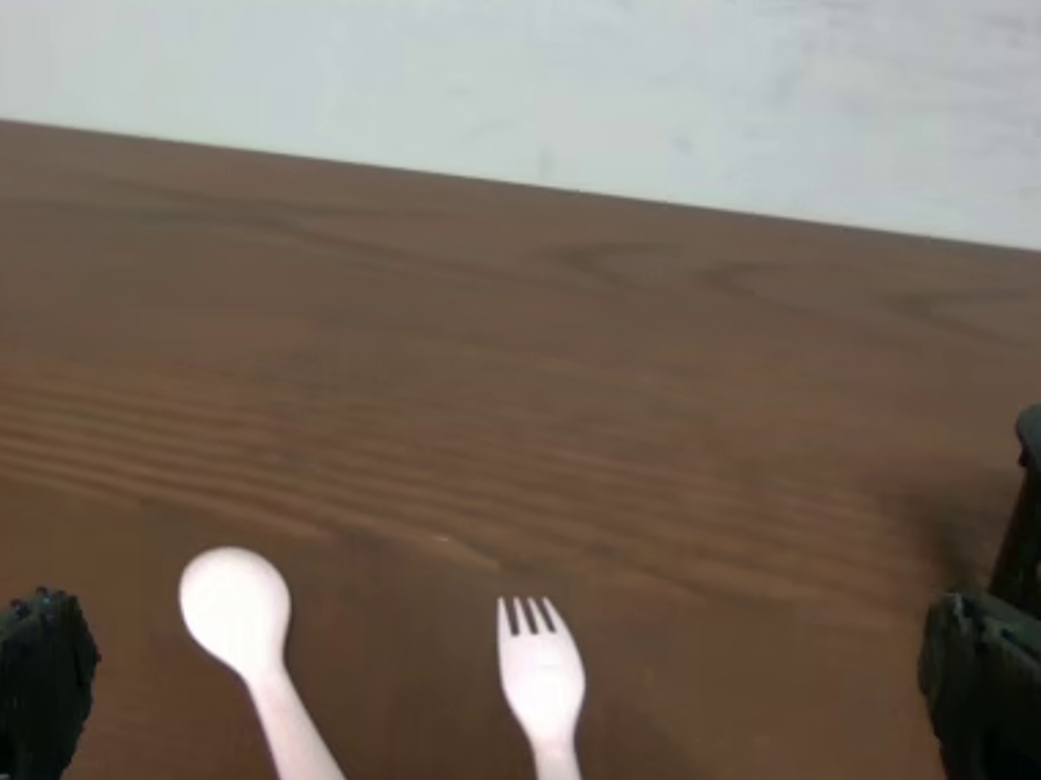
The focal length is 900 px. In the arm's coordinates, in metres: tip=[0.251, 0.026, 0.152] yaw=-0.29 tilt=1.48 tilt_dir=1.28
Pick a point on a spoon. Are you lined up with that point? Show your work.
Spoon: pixel (265, 660)
Where the gripper would land if it went straight down: below the picture
Offset right in the picture ~ -0.060 m
Offset up in the picture ~ 0.118 m
Picture right, in the arm's axes = (cos(yaw), sin(yaw)) = (cos(-0.29), sin(-0.29)) = (0.958, -0.286)
Picture up, in the arm's axes = (-sin(yaw), cos(yaw)) = (0.286, 0.958)
Move = offset right * picture right + offset up * picture up = -0.060 * (0.958, -0.286) + 0.118 * (0.286, 0.958) = (-0.024, 0.130) m
New position = tip + move = (0.251, 0.026) + (-0.024, 0.130) = (0.227, 0.156) m
Distance to move = sqrt((-0.024)**2 + 0.130**2) = 0.132 m
Lined up (within 0.02 m)? 0.132 >= 0.02, so no
